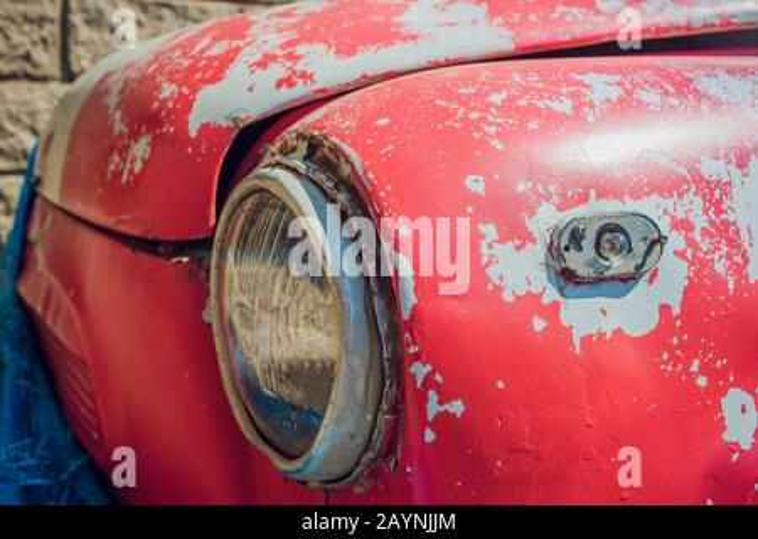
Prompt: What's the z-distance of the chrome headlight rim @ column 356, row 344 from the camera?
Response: 92.9 cm

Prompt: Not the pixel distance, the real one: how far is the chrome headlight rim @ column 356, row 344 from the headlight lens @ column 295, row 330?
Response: 6.9 cm

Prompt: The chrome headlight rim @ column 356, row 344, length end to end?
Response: 18.3 cm

